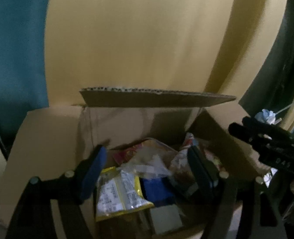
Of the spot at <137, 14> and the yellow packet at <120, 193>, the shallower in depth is the spot at <137, 14>.
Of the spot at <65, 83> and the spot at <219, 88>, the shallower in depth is the spot at <65, 83>.
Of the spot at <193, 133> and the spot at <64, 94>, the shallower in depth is the spot at <64, 94>.
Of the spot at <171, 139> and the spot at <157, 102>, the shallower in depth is the spot at <157, 102>.
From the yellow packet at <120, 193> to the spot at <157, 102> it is 15.3 centimetres.
